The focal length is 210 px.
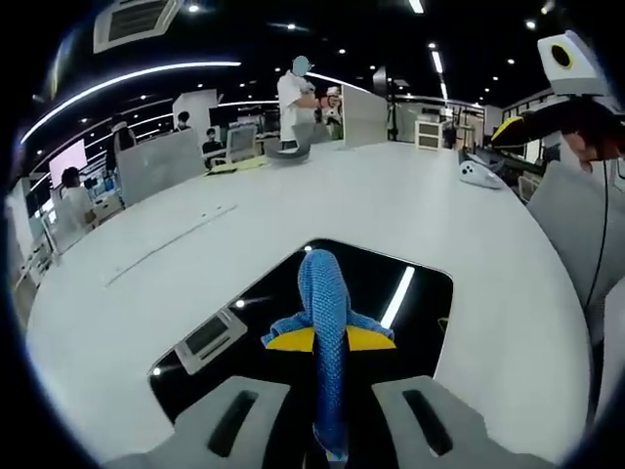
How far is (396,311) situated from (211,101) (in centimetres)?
645.9

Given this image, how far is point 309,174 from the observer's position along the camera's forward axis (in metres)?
0.539

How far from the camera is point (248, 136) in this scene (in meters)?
2.340

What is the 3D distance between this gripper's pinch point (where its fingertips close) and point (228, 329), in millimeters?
72

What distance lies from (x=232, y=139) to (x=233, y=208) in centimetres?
229.1

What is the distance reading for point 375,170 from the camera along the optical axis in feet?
1.816

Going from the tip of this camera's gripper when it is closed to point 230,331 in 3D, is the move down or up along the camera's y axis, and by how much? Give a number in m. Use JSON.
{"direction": "down", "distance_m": 0.018}

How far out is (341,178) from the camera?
1.584 ft

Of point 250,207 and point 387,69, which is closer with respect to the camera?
point 250,207

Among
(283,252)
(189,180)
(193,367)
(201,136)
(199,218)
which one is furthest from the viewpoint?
(201,136)

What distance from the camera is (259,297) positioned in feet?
0.530

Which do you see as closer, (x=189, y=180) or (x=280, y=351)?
(x=280, y=351)

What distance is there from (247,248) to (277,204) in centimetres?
13.8

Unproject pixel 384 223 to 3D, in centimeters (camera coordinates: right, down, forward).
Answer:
(8.1, -2.1, 27.4)

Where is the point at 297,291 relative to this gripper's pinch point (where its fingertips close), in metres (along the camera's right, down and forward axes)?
(-0.020, -0.006, 0.043)

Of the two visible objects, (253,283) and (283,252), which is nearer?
(253,283)

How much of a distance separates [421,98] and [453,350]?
6663 millimetres

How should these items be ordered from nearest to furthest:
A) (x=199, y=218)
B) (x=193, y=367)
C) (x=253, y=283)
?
(x=193, y=367)
(x=253, y=283)
(x=199, y=218)

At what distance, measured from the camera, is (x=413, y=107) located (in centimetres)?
474.2

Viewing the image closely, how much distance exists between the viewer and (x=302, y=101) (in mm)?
1307

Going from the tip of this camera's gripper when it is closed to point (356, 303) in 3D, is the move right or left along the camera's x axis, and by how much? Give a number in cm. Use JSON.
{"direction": "right", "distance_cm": 2.7}

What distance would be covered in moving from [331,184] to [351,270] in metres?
0.298

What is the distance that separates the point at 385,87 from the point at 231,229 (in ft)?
6.465

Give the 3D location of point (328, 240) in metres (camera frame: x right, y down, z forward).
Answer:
(0.004, 0.002, 0.232)

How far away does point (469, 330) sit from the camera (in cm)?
11.8

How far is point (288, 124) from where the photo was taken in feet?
4.655

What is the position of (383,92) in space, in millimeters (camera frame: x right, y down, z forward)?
(553, -1383, 1537)
